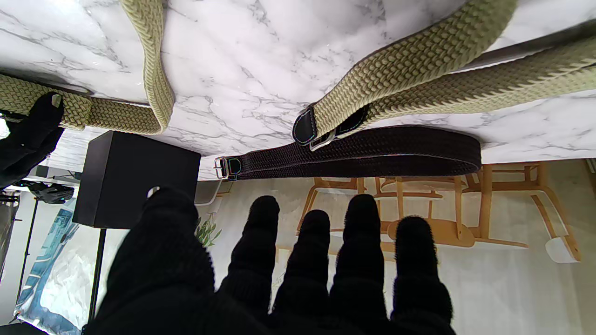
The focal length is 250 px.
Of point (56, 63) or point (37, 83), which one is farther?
point (37, 83)

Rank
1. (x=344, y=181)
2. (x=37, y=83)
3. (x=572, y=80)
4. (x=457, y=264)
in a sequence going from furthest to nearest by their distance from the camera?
(x=344, y=181) → (x=457, y=264) → (x=37, y=83) → (x=572, y=80)

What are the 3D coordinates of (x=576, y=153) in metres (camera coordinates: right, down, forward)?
(0.357, -0.031, 0.313)

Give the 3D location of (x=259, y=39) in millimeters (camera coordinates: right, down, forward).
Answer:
(-22, -93, 170)

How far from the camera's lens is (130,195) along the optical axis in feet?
1.276

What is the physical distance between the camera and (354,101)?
191mm

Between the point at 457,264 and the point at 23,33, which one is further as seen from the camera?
the point at 457,264

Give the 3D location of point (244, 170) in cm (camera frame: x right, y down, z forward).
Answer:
(-8.7, -1.3, 45.7)

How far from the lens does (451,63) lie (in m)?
0.136

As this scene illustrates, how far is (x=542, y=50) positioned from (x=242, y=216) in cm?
78.8

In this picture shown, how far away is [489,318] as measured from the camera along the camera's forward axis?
0.496 meters

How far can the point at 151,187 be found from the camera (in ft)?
1.354

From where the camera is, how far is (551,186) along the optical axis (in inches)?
21.05

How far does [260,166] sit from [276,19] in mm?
286

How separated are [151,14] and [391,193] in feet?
2.028

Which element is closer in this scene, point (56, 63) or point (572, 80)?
point (572, 80)

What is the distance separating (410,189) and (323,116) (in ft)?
1.621

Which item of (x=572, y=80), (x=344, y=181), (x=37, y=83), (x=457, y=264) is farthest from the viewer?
(x=344, y=181)

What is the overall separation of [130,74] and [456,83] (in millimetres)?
267

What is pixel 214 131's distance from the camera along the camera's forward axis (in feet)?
1.167

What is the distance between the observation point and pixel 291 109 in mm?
268

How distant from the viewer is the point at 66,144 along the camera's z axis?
19.38 inches

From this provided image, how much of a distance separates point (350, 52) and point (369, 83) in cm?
2.5
